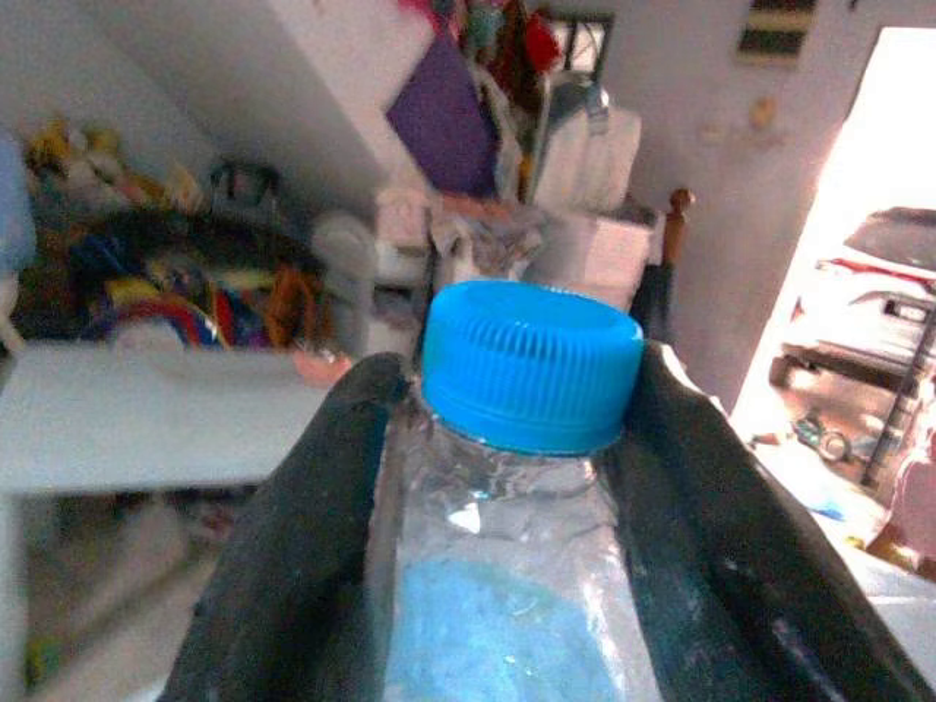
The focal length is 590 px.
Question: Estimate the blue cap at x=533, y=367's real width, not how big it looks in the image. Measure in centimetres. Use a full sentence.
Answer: The real width of the blue cap at x=533, y=367 is roughly 2.9 cm.

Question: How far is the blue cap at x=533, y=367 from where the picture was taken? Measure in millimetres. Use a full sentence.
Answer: Relative to the camera, the blue cap at x=533, y=367 sits at a depth of 72 mm.

